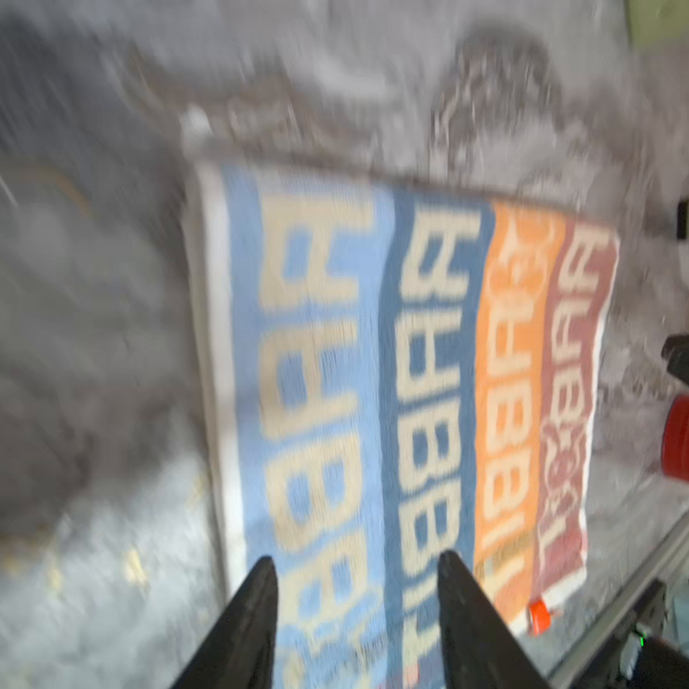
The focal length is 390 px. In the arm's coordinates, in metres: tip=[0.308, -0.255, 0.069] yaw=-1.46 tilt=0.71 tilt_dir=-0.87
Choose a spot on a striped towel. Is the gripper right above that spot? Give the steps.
Striped towel: at (400, 317)
Spot straight below the gripper: (268, 499)
Gap right in the picture ≈ 0.059 m
Gap up in the picture ≈ 0.059 m
Picture right, in the arm's axes = (cos(yaw), sin(yaw)) = (cos(-1.46), sin(-1.46)) = (0.111, -0.994)
Picture up, in the arm's axes = (-sin(yaw), cos(yaw)) = (0.994, 0.111)
Move = gap right · picture right + gap up · picture up = 0.059 · (0.111, -0.994) + 0.059 · (0.994, 0.111) = (0.065, -0.052) m
New position = tip + move = (0.308, -0.255) + (0.065, -0.052) = (0.373, -0.307) m
Length of the move = √(0.065² + (-0.052)²) = 0.083 m
Lined up (within 0.02 m)? 0.083 ≥ 0.02, so no
